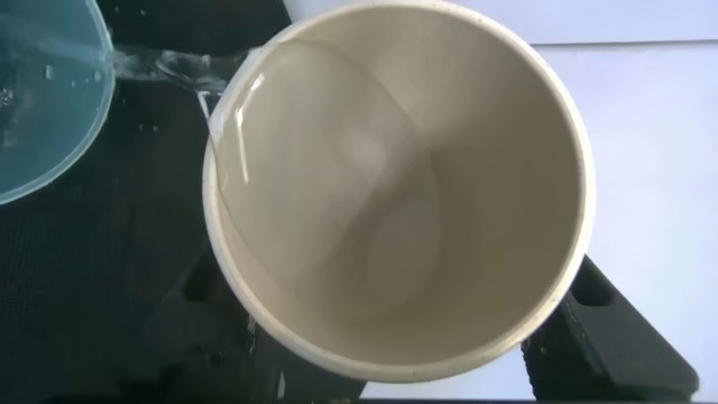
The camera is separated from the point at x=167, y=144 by 216mm.
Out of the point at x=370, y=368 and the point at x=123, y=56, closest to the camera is the point at x=370, y=368.
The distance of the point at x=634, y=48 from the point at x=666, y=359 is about 206mm.
